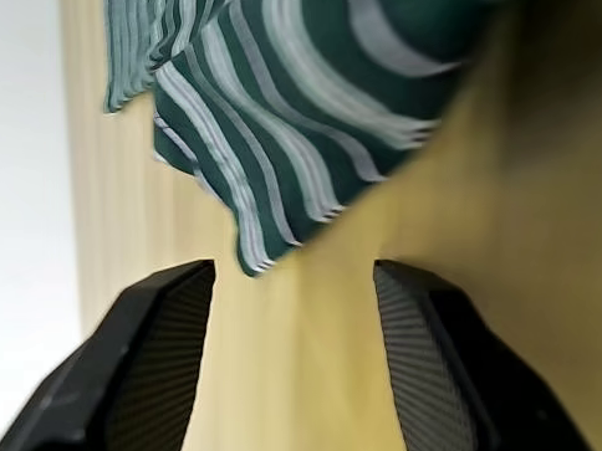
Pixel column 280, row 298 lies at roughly 6 inches from the camera.
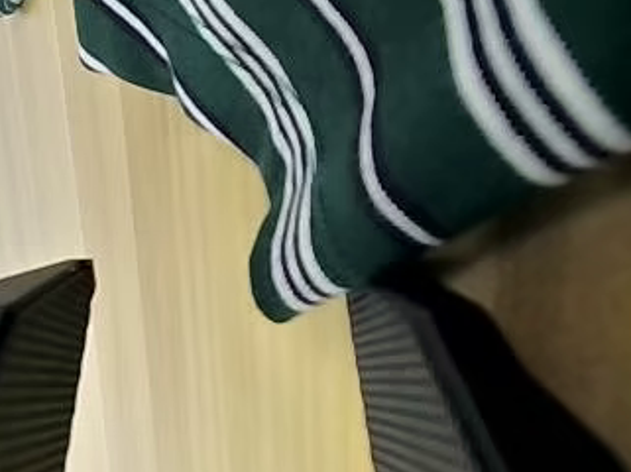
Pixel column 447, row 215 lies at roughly 3 inches from the camera.
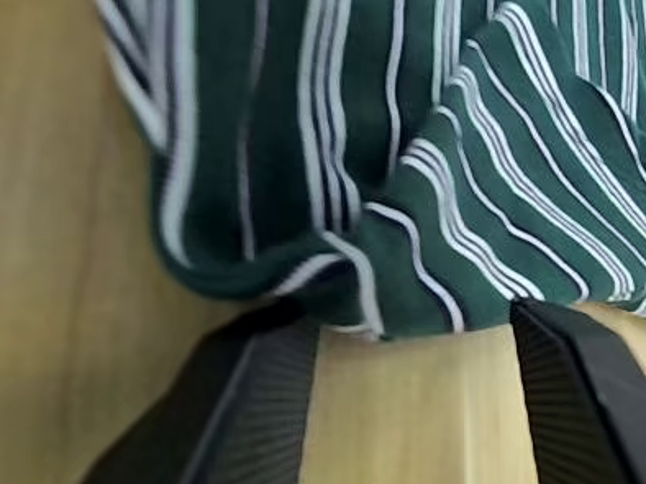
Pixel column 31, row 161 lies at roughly 4 inches from the camera.
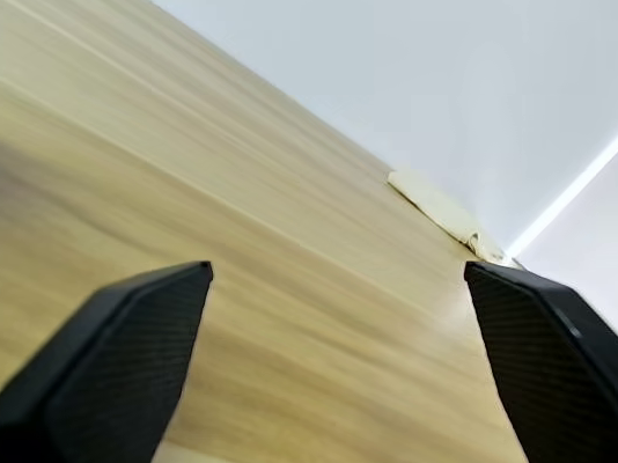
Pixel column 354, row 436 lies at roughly 5 inches from the camera.
